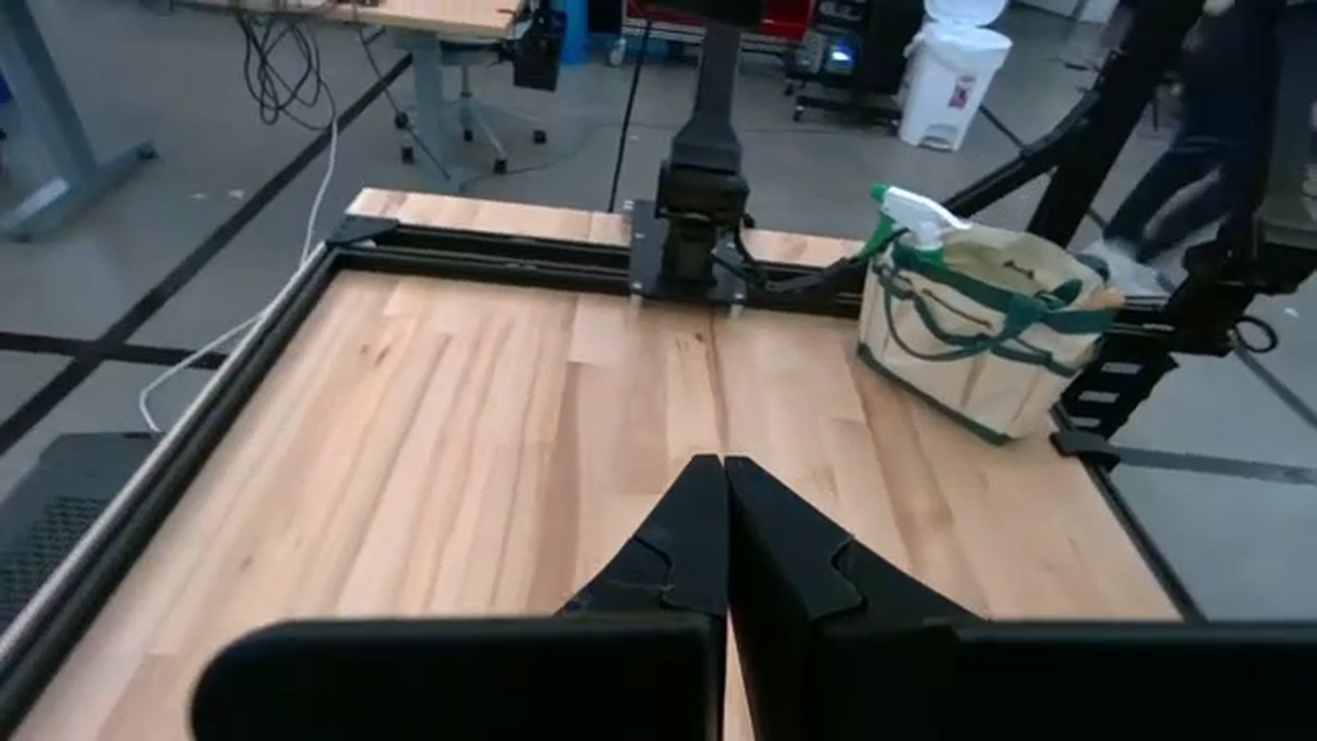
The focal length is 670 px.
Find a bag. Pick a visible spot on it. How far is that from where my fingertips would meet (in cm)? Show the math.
Where the fingertips would meet: pixel (725, 492), depth ≈ 11.0 cm
Bag: pixel (984, 318), depth ≈ 54.2 cm
Ahead = object depth - fingertip depth = 54.2 - 11.0 = 43.2 cm
Right of the fingertips ≈ 25.2 cm
Down from the fingertips ≈ -6.7 cm
Straight-line distance = √(ahead² + right² + down²) = √(43.2² + 25.2² + (-6.7)²) = 50.5 cm
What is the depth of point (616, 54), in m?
4.11
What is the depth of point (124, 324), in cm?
181.1
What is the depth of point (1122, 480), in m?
1.89
